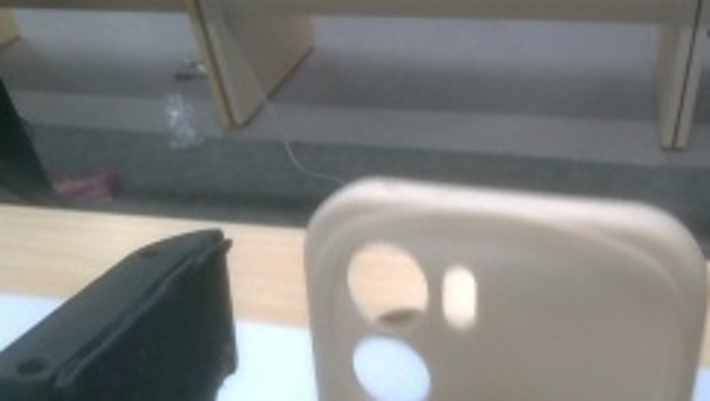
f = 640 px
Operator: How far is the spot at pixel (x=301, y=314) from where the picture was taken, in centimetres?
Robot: 36.9cm
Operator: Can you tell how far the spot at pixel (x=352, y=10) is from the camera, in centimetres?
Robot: 159.1cm
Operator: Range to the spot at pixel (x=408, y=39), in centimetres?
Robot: 226.4cm
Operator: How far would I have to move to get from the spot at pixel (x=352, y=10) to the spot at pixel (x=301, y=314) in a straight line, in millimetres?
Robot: 1332mm
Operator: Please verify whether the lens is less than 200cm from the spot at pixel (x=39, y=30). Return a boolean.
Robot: false
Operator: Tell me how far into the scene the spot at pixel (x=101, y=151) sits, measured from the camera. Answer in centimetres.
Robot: 186.4cm
